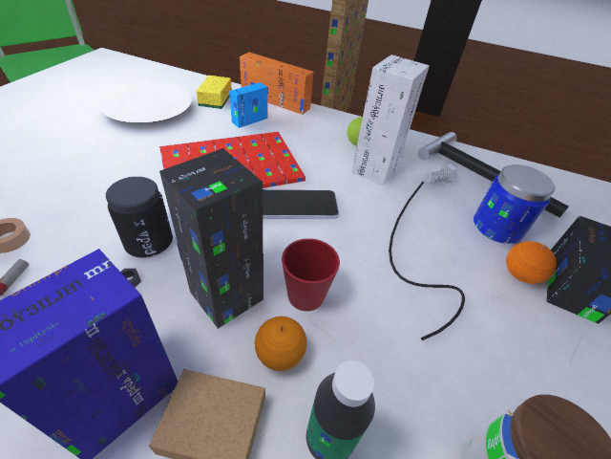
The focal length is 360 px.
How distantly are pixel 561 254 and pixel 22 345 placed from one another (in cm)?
64.5

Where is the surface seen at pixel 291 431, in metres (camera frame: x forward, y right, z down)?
(0.375, -0.014, 0.209)

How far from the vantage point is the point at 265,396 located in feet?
1.304

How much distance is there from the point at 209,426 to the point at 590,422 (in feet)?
1.073

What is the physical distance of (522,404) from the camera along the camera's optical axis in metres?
0.297

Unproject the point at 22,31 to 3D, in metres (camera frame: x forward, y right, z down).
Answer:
(1.820, -1.427, -0.999)

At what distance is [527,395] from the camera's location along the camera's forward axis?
42.1cm

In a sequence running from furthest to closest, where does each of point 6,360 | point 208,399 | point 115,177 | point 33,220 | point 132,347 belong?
point 115,177 → point 33,220 → point 208,399 → point 132,347 → point 6,360

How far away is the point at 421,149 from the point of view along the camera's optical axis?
74.7 centimetres

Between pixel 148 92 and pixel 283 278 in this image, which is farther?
pixel 148 92

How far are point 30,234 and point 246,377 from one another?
1.293 ft

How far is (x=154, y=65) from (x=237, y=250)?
0.839 meters

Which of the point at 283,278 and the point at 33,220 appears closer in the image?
the point at 283,278

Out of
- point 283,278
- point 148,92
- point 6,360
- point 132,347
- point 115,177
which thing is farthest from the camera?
point 148,92

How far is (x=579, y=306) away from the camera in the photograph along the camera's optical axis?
49.6 centimetres

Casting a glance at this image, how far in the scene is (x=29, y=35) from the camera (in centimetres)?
184.7

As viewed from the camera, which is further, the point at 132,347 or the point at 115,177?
the point at 115,177

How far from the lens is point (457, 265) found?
1.823 feet

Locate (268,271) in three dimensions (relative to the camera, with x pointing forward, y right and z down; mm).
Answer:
(520, -53, 60)

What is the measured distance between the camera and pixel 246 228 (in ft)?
1.214

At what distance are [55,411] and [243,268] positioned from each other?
0.668 ft

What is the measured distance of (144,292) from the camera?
479mm

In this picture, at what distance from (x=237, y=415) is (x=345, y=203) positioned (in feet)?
1.280
